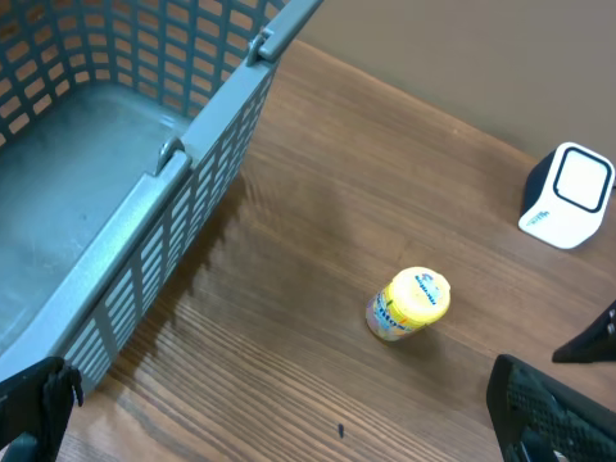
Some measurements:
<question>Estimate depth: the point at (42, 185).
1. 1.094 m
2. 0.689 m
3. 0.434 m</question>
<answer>3</answer>
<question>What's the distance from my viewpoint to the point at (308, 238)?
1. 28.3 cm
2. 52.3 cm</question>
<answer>2</answer>
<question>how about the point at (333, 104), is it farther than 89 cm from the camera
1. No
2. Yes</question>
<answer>1</answer>
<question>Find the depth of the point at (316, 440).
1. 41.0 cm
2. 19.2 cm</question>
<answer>1</answer>
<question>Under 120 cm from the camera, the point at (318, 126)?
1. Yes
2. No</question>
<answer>1</answer>
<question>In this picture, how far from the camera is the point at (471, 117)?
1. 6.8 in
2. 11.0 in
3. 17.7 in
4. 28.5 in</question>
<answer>4</answer>
